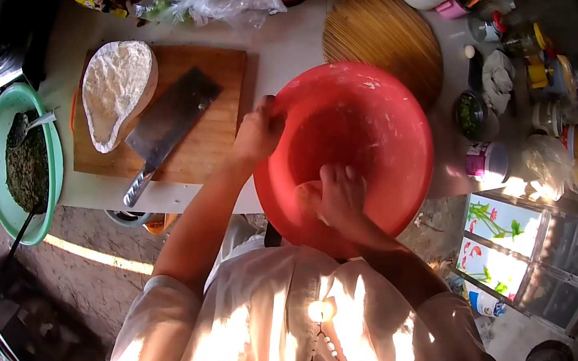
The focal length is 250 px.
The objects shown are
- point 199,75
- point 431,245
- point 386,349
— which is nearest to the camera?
point 386,349

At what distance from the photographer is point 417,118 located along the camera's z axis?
0.441 metres

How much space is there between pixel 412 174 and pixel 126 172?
2.072 feet

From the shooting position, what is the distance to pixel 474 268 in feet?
4.685

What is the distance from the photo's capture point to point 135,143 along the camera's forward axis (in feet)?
1.407

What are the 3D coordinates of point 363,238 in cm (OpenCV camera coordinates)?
(12.1, 9.7, 38.2)

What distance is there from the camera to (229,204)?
0.339 meters

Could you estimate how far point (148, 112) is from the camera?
1.401 ft

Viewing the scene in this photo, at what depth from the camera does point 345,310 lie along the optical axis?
0.228m

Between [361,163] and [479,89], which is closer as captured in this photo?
[361,163]

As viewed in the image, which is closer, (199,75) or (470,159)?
(199,75)

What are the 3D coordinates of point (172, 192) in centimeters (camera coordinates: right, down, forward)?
(-25.0, 3.0, 48.8)

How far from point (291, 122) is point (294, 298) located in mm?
377

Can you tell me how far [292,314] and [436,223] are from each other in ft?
6.000

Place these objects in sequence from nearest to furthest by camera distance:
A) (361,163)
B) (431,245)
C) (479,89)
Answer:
(361,163)
(479,89)
(431,245)

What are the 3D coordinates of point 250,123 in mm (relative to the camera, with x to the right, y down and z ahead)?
(-58, -84, 354)

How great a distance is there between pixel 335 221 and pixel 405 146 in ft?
0.838

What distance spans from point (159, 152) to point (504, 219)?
189.6 cm

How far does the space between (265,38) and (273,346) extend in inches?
21.45

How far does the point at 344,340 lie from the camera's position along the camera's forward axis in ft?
0.635

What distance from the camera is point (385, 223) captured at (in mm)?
489

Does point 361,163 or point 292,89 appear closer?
point 292,89

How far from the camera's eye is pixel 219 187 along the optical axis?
1.057 ft
